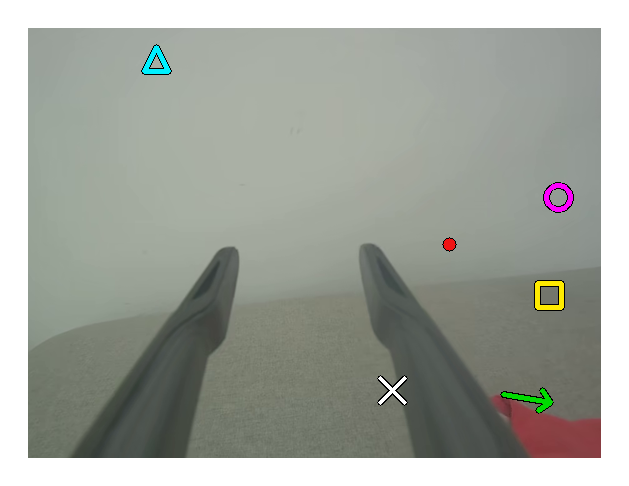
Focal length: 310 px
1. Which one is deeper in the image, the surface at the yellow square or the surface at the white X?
the surface at the yellow square
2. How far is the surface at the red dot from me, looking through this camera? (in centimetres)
66.9 centimeters
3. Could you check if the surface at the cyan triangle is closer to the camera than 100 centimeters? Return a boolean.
true
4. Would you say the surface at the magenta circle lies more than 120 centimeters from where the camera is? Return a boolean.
false
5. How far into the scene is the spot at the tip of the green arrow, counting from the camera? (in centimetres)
27.1 centimeters
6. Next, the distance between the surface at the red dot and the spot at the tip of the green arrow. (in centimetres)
43.1 centimeters
